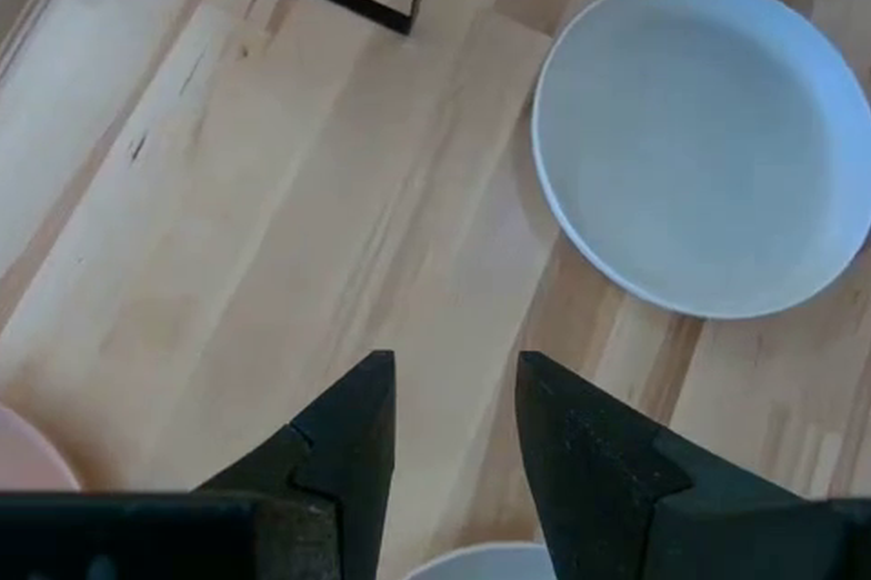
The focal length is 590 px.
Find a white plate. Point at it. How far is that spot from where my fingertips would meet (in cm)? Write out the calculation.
Where the fingertips would meet: at (464, 379), depth ~ 11.0 cm
White plate: at (706, 133), depth ~ 32.4 cm
Forward = object depth - fingertip depth = 32.4 - 11.0 = 21.4 cm
Right of the fingertips ~ 15.4 cm
Down from the fingertips ~ -9.8 cm
Straight-line distance = sqrt(forward**2 + right**2 + down**2) = sqrt(21.4**2 + 15.4**2 + (-9.8)**2) = 28.1 cm
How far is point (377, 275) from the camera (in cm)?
29.5
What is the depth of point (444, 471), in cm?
28.1
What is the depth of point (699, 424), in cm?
29.6
